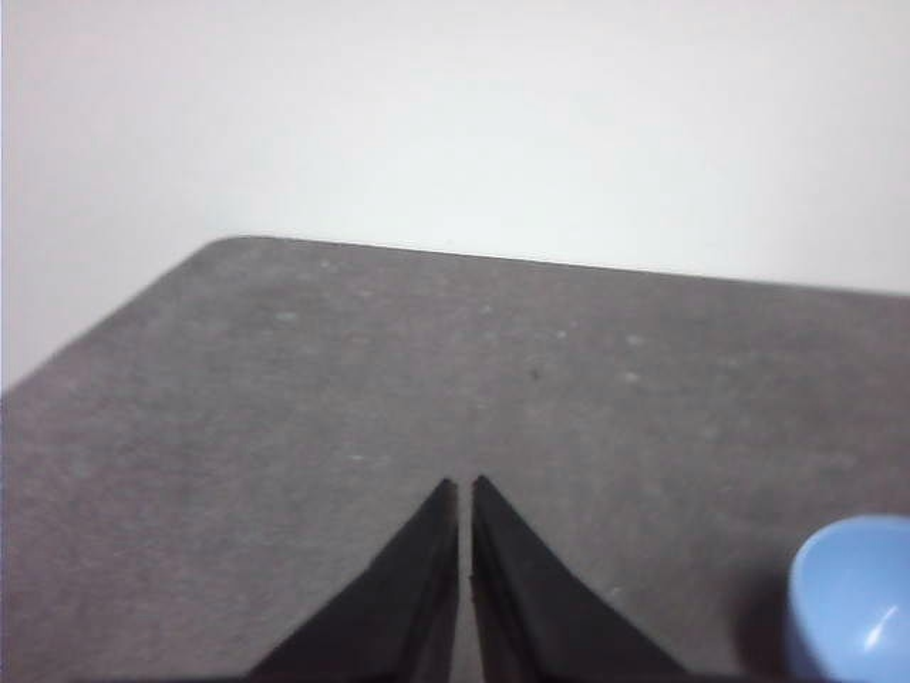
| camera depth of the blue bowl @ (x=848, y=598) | 27.8 centimeters |
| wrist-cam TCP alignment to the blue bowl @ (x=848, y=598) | right by 16.3 centimeters / down by 13.0 centimeters |
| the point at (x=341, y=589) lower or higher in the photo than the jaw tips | lower |
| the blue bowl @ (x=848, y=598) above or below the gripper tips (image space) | below |
